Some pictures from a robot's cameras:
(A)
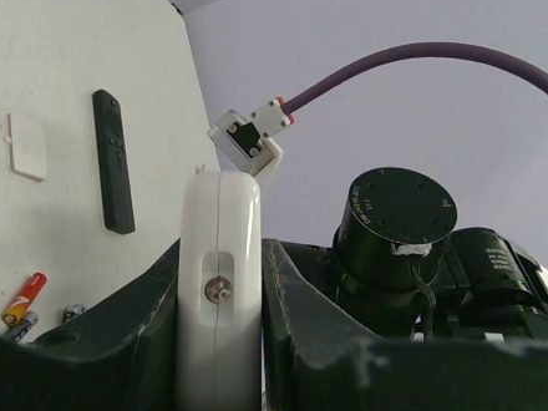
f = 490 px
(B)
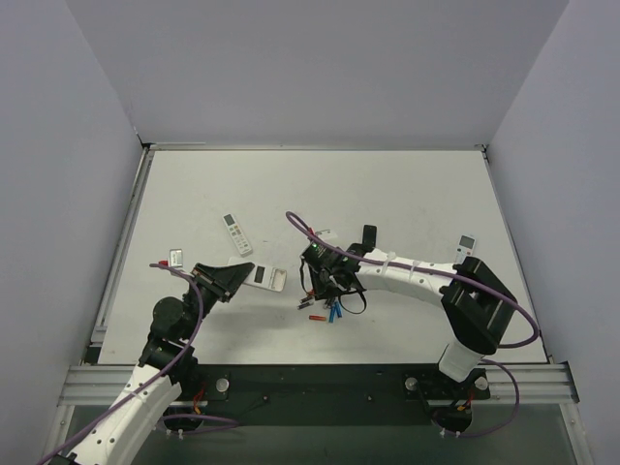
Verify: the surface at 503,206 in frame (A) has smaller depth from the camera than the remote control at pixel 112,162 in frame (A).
Nope.
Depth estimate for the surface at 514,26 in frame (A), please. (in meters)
About 0.853 meters.
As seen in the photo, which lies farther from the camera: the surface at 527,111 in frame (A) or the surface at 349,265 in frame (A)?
The surface at 527,111 in frame (A).
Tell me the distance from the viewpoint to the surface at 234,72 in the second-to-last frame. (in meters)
About 0.951 meters.
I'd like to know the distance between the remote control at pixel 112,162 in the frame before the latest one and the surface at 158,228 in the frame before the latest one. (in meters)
About 0.119 meters.
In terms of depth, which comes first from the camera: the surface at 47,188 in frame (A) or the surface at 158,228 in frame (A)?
The surface at 47,188 in frame (A).
